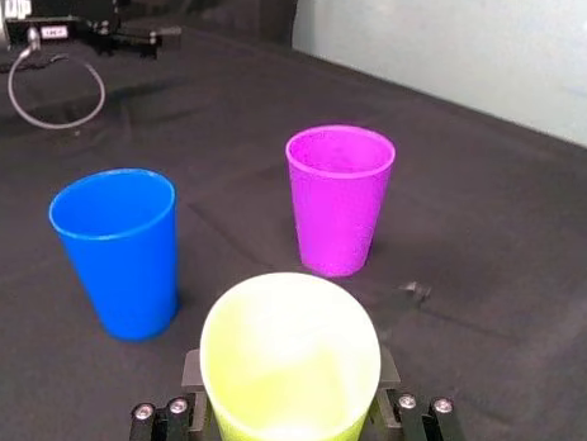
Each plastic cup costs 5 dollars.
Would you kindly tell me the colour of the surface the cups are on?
The surface is dark, close to black.
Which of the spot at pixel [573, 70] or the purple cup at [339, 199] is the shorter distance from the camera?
The purple cup at [339, 199] is closest.
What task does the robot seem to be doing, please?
Picking up or moving a cup
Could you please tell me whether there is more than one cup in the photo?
Yes, there is.
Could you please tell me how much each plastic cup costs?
5 dollars
